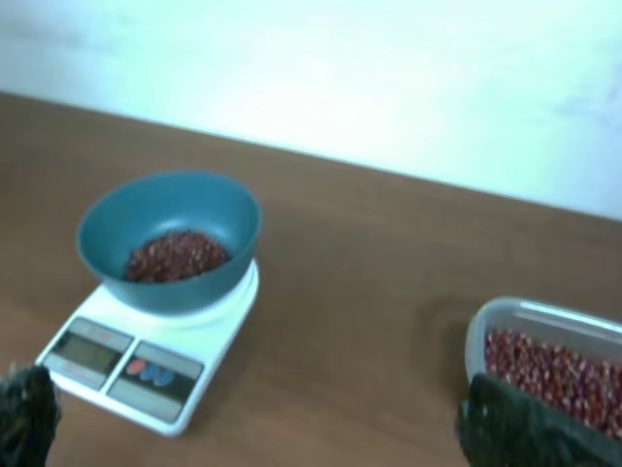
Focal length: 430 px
(1) How much distance separates the camera from the spot at (394, 118)? (in centimetres)
Solution: 62.6 centimetres.
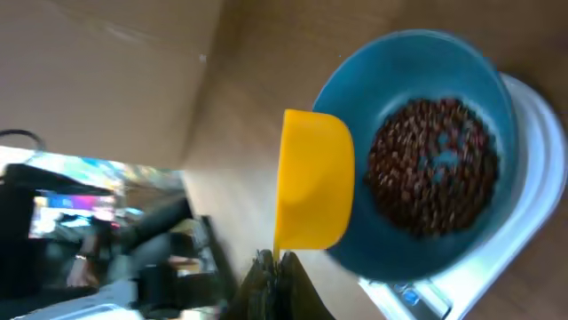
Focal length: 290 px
(2) How much distance separates the camera from the spot at (307, 131)? (in centimetres)
Solution: 10.1 centimetres.
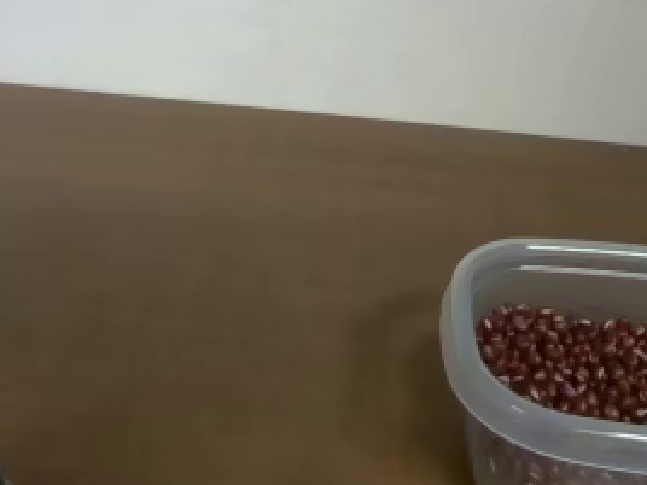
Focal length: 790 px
(3) How much distance separates the camera from the spot at (404, 15)? (in centimetres)
Solution: 57.6 centimetres.
